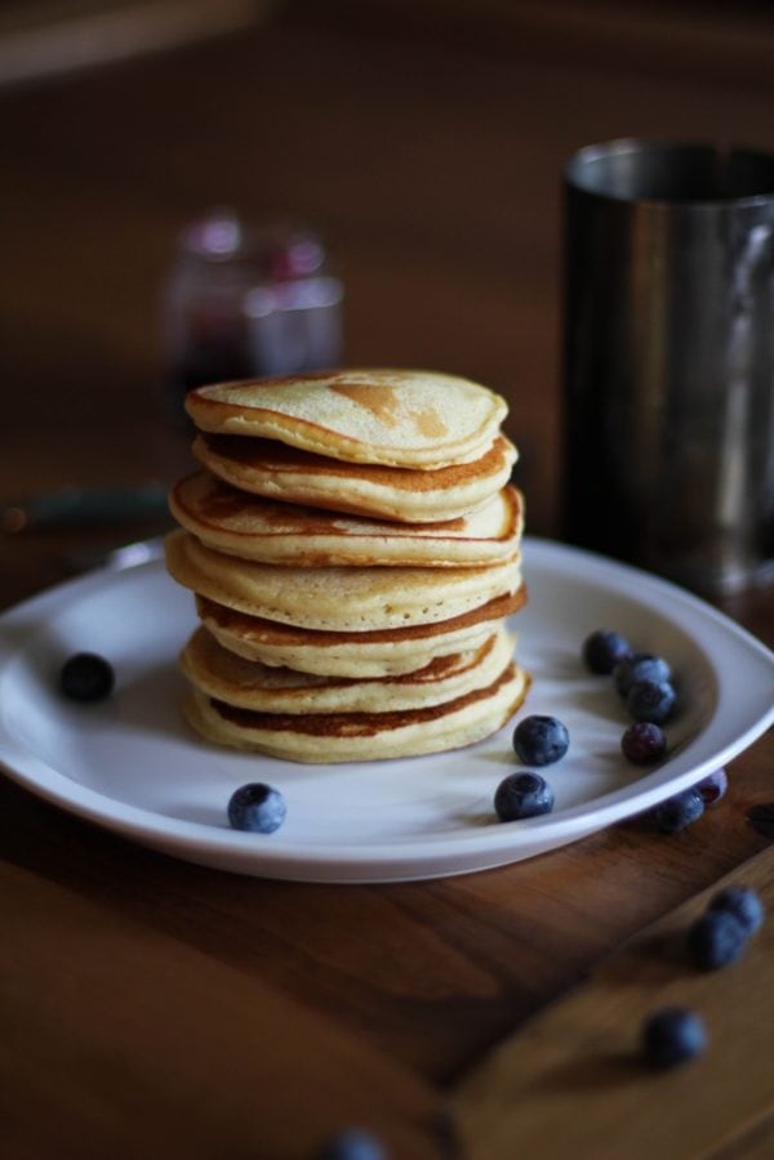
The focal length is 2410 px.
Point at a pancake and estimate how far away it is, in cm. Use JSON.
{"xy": [336, 589], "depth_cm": 62.6}
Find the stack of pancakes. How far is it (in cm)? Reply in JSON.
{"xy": [348, 563], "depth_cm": 62.2}
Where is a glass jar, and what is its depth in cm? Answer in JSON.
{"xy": [249, 303], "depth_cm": 90.8}
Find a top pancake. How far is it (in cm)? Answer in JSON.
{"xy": [359, 414], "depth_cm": 63.1}
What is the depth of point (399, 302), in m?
1.01
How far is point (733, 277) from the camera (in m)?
0.73
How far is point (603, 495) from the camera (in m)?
0.77
